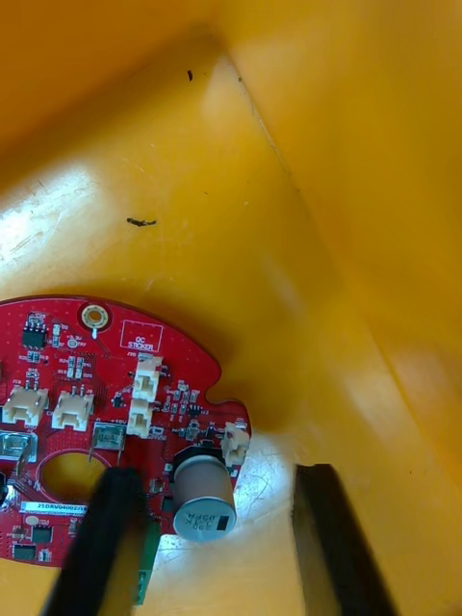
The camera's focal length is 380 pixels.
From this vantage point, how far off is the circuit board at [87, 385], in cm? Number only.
9.4
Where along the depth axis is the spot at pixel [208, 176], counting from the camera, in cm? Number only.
10.1
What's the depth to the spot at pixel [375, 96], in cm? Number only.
6.0
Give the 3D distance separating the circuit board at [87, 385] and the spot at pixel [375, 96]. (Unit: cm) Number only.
8.7
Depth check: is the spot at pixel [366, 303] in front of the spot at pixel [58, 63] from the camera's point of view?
no
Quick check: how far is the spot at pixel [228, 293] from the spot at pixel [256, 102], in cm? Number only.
5.1
